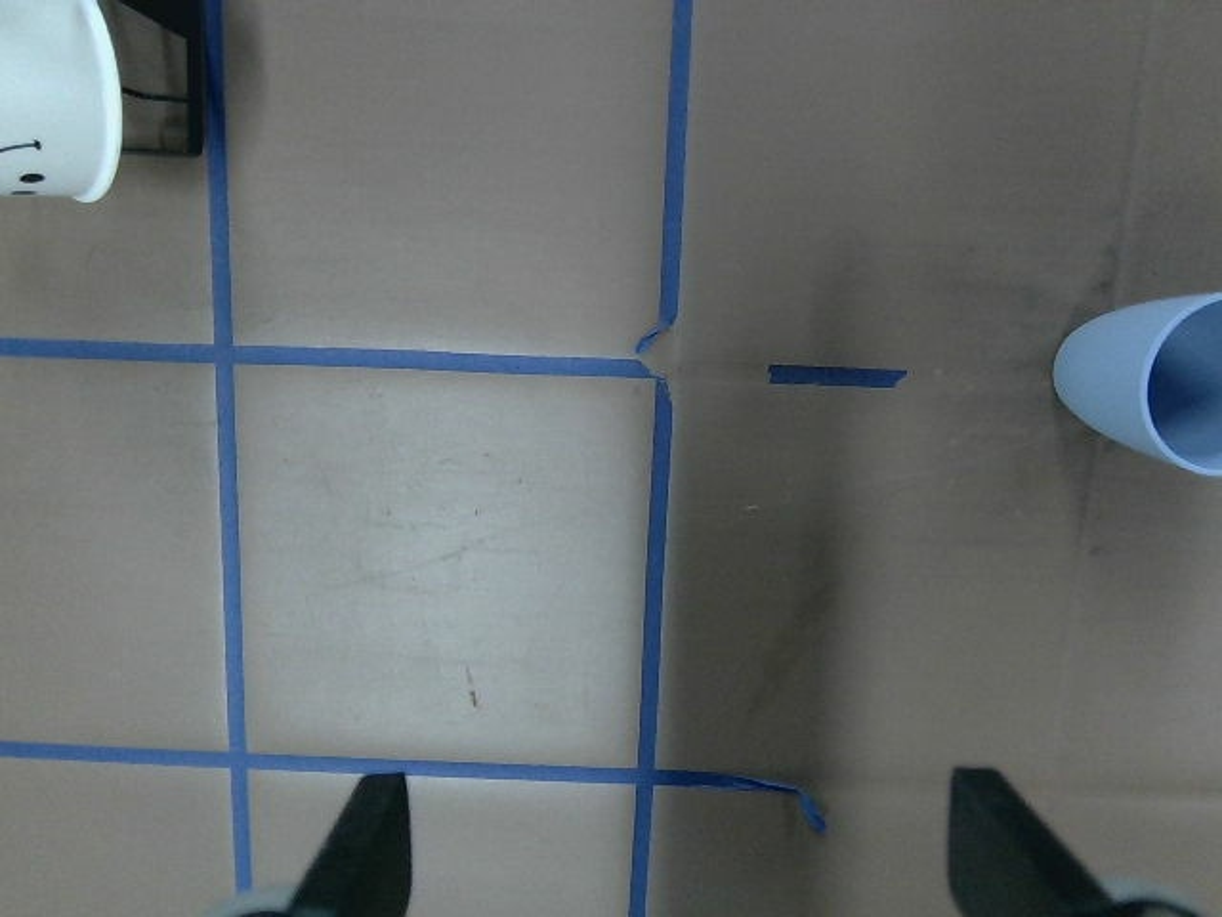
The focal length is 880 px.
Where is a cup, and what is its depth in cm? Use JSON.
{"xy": [1138, 371], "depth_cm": 37.9}
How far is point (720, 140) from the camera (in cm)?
45.9
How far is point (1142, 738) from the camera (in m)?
0.514
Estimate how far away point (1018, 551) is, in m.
0.495
